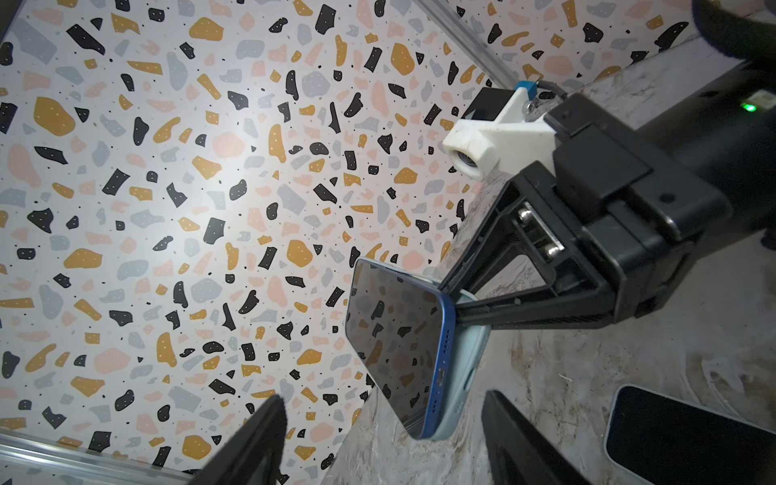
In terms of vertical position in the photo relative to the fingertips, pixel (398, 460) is further down.
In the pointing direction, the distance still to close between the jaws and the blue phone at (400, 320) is 7 cm.
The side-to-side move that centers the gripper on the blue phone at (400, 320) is 1 cm to the right.
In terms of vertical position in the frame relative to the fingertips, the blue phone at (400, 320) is further up.
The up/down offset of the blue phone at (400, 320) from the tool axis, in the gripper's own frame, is 2 cm down.
